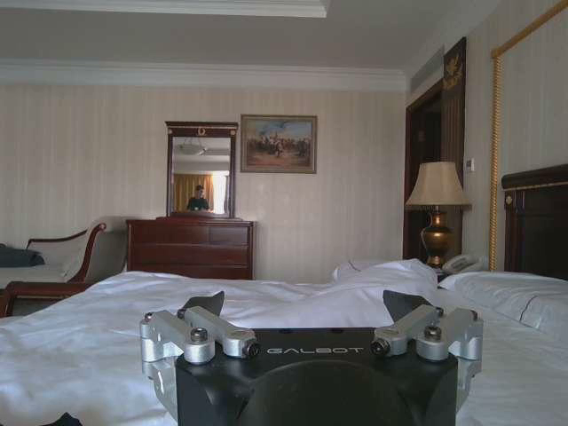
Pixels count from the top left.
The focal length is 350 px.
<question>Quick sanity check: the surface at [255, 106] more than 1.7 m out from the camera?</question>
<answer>yes</answer>
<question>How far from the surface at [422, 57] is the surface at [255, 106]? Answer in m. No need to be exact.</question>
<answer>1.7 m</answer>
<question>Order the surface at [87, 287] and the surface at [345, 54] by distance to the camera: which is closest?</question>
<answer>the surface at [87, 287]</answer>
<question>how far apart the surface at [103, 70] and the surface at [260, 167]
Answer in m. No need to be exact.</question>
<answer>1.9 m</answer>
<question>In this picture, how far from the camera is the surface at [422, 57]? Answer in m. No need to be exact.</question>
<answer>3.2 m</answer>
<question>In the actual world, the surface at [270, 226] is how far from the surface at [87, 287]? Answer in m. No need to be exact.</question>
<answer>2.2 m</answer>
